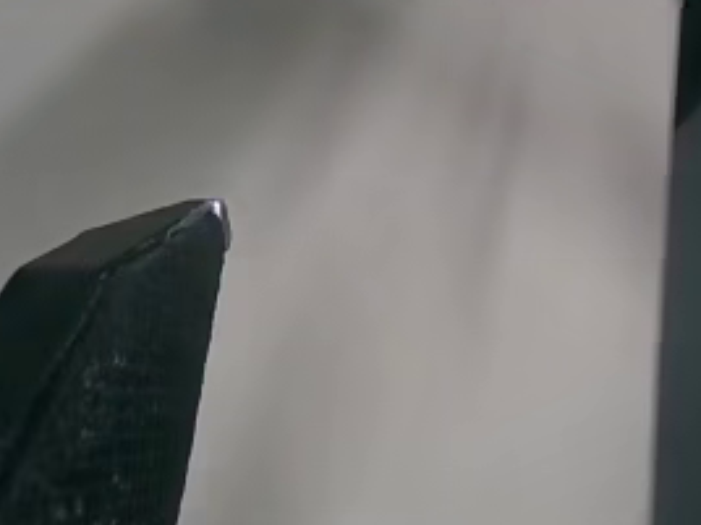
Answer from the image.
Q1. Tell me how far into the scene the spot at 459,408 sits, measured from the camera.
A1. 27.7 cm

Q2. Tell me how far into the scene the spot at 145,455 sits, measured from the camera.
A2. 8.3 cm

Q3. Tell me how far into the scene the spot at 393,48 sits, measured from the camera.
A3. 37.9 cm

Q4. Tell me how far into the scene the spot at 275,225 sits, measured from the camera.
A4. 28.6 cm

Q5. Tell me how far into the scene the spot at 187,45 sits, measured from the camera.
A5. 31.4 cm

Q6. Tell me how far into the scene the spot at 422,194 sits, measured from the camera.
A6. 33.0 cm

